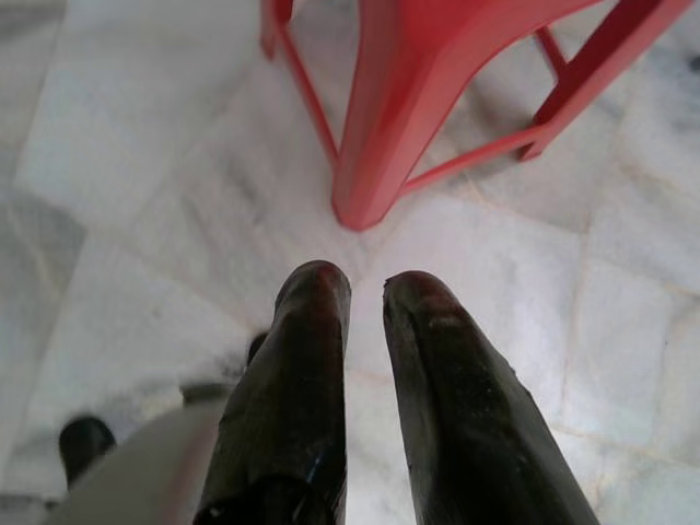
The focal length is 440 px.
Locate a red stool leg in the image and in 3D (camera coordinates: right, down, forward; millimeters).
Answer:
(377, 165), at (28, -88, 413)

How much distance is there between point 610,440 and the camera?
0.65 meters

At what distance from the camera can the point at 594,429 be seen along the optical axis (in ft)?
2.15

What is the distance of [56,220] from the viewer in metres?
0.63

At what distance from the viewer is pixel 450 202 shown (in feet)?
2.17

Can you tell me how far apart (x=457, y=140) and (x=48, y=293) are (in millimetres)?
639

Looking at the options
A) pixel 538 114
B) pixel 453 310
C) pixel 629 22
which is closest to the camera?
pixel 453 310

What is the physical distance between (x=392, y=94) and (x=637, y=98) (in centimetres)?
61.0

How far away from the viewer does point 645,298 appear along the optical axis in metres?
0.68

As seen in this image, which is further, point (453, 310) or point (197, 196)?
point (197, 196)

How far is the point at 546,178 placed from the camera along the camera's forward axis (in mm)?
676

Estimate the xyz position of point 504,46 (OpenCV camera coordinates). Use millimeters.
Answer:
(90, -123, 252)

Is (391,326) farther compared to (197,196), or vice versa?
(197,196)

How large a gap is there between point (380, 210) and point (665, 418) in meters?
0.55

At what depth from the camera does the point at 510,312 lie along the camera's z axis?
65.7cm

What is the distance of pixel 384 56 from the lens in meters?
0.27

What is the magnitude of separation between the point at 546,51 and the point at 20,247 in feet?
2.50

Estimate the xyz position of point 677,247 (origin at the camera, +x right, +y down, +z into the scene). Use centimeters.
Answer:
(51.8, -1.9, 68.5)
